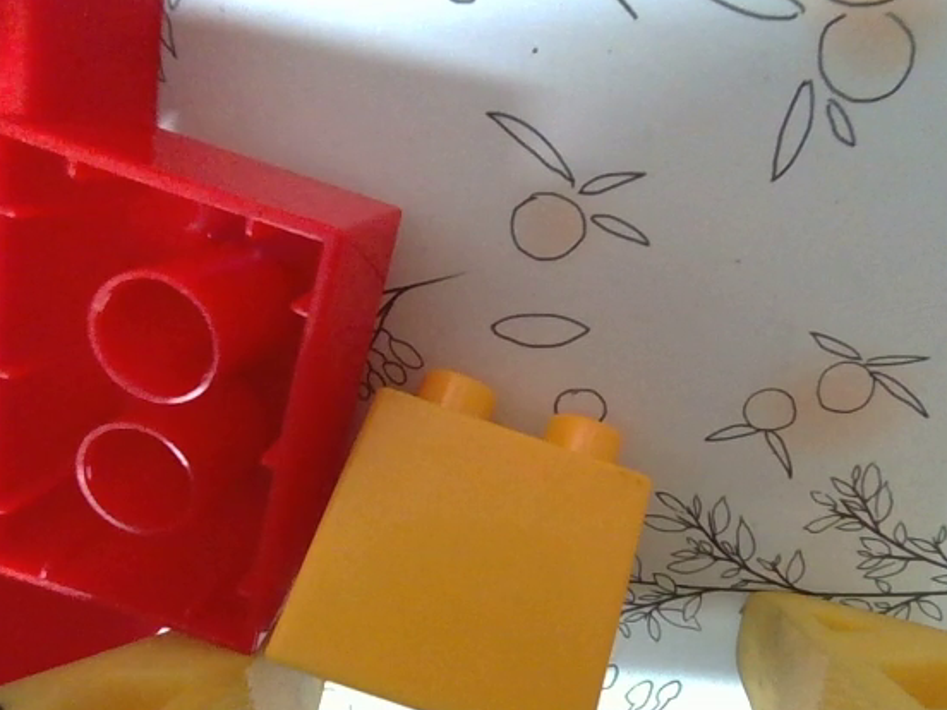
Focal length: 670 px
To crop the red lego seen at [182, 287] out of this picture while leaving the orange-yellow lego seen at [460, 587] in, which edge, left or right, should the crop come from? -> Left.
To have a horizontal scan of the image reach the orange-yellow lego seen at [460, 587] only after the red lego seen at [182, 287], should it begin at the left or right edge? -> Left.
